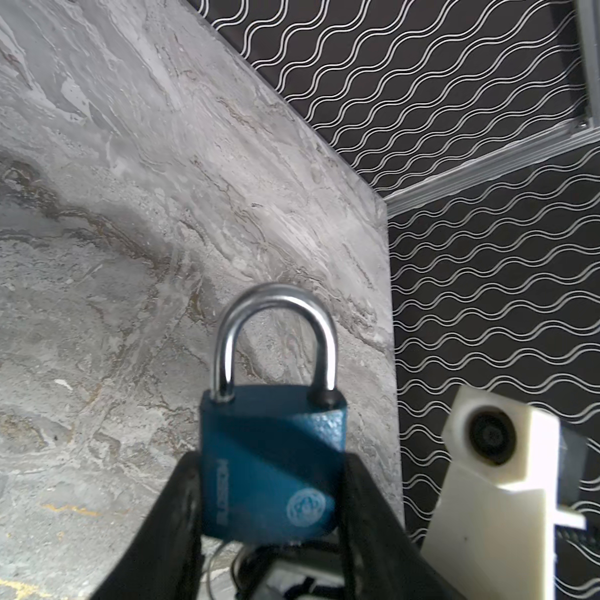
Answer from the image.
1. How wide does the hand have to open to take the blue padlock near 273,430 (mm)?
36 millimetres
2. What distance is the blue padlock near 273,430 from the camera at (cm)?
8.0 centimetres
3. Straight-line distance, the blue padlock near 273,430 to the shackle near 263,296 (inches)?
1.2 inches
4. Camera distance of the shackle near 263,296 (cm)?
8.3 centimetres
